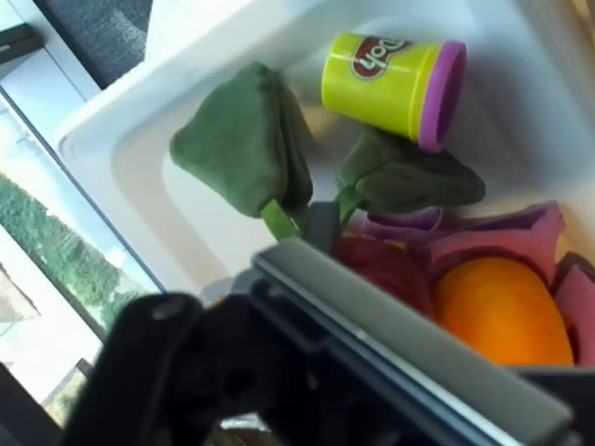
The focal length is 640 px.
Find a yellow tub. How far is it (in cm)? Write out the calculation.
Location: (380, 89)
Edges: (381, 128), (401, 39)
Size in the image = √((401 − 381)² + (128 − 39)²) = 91 px
True size ≈ 4.0 cm
Distance = focal length × true size / size in the image = 640 × 4.0 / 91 = 28.1 cm
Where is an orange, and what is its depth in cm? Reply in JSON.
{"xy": [503, 316], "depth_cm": 28.5}
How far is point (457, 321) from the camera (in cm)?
28.8
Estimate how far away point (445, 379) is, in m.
0.08
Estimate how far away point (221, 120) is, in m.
0.30
